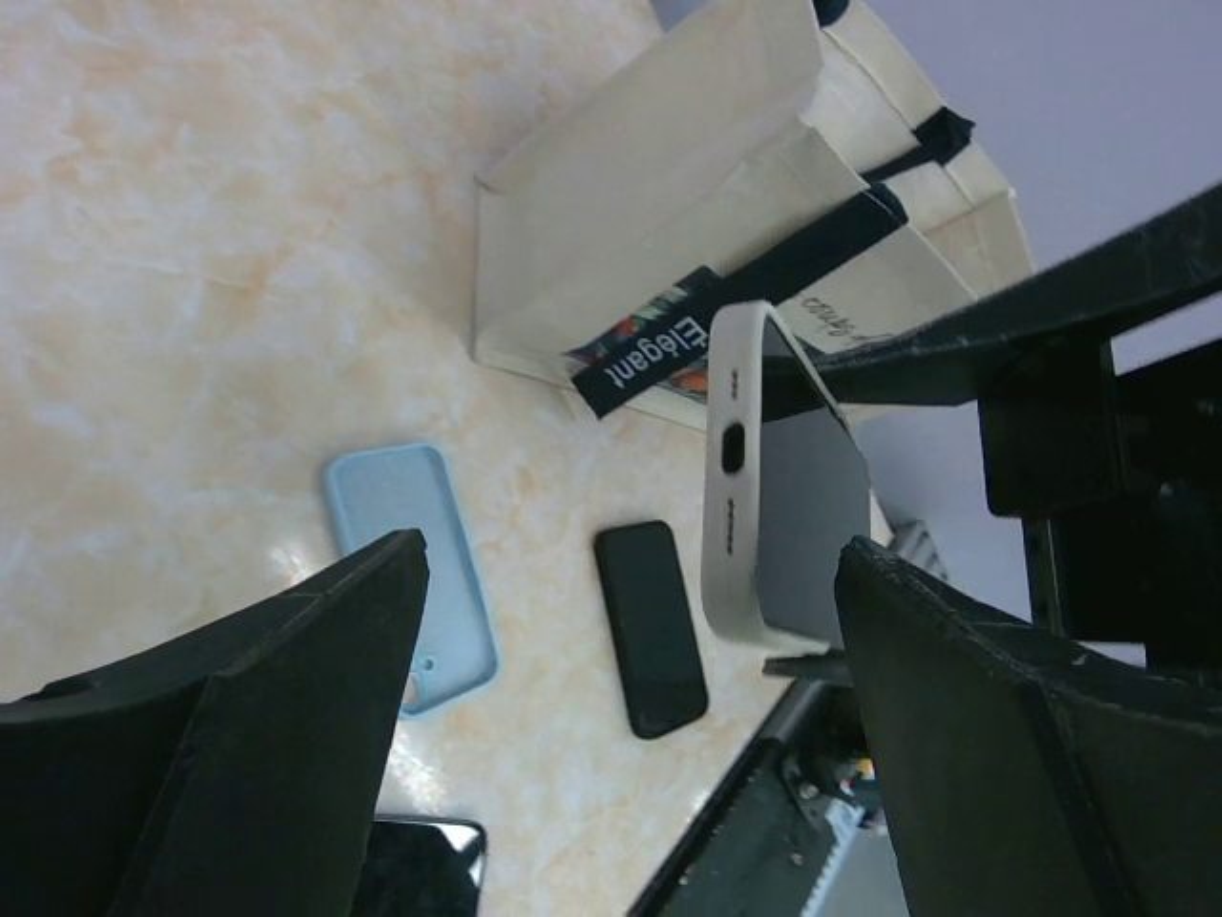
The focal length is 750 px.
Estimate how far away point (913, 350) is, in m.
0.20
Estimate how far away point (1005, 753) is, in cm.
8.0
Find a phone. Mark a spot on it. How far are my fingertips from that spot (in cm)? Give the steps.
Where the fingertips would meet: at (625, 555), depth ~ 14.9 cm
Phone: at (638, 558), depth ~ 55.2 cm
Ahead = object depth - fingertip depth = 55.2 - 14.9 = 40.3 cm
Right of the fingertips ~ 1.2 cm
Down from the fingertips ~ 5.4 cm
Distance = sqrt(ahead**2 + right**2 + down**2) = sqrt(40.3**2 + 1.2**2 + 5.4**2) = 40.7 cm
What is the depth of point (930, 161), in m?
0.56
